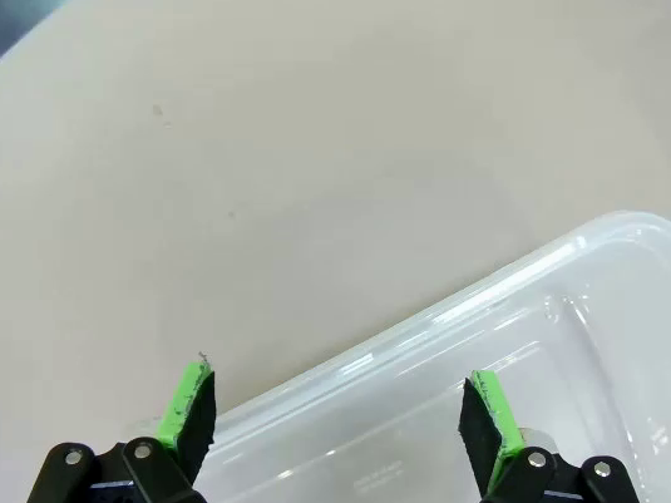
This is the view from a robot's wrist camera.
The depth at the point at [62, 281] is 268 mm.
distance from the point at [62, 281] to the point at [477, 218] is roughly 267 mm
As far as I can tell, the point at [257, 203] is 260 mm from the camera.
